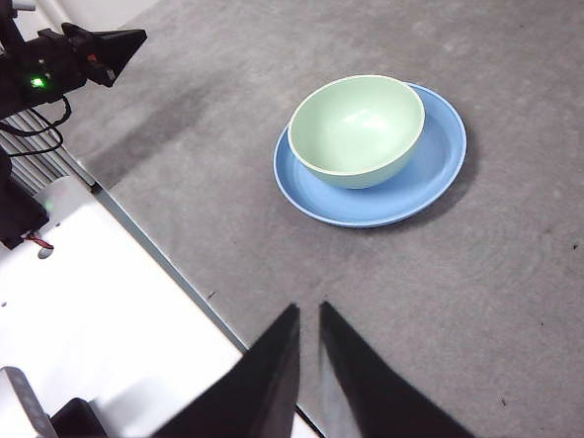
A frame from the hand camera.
the depth at the white base plate near [92, 320] (mm)? A rough figure will do. Reply in plain English.
From where the picture was taken, the white base plate near [92, 320] is about 454 millimeters away.

Next: the green bowl near [357, 130] or the table near [537, 271], which is closer to the camera? Reply in plain English.
Between the green bowl near [357, 130] and the table near [537, 271], the one that comes first in depth is the table.

Distance to the spot at pixel [164, 8] exceeds distance to the blue plate near [378, 205] by how much (mm)? A rough figure will do. Reply in plain English.
The depth of the spot at pixel [164, 8] exceeds that of the blue plate near [378, 205] by 339 millimeters.

Estimate how far from the lens the spot at pixel [577, 218] is. [mm] A rough figure will do. Reply in plain English.
Measured from the camera, the spot at pixel [577, 218] is 385 millimeters away.

Of the spot at pixel [376, 370] and the spot at pixel [271, 170], which sits deeper in the scene? Reply in plain English.
In this photo, of the spot at pixel [376, 370] and the spot at pixel [271, 170], the more distant one is the spot at pixel [271, 170].

I want the one farther from the camera, the spot at pixel [495, 362] or the spot at pixel [370, 398]. Reply in plain English.
For the spot at pixel [495, 362] versus the spot at pixel [370, 398], the deeper object is the spot at pixel [495, 362].

